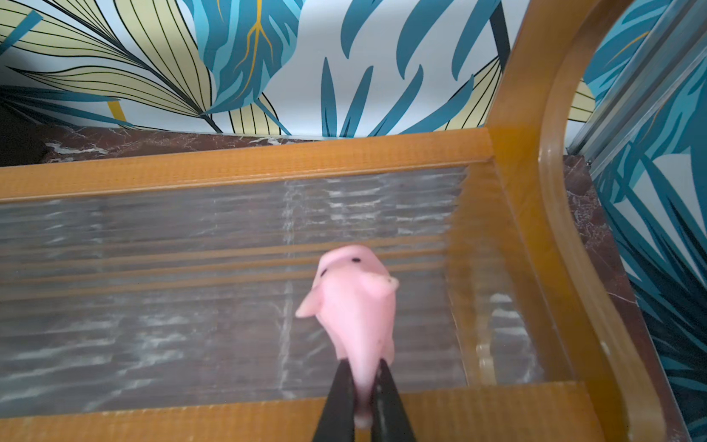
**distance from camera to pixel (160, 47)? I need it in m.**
I'd estimate 0.351 metres.

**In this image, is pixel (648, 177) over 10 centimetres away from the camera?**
Yep

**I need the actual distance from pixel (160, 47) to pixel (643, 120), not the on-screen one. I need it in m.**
~0.573 metres

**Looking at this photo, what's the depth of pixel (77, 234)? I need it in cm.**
Roughly 16.2 centimetres.

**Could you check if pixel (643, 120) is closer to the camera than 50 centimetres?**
Yep

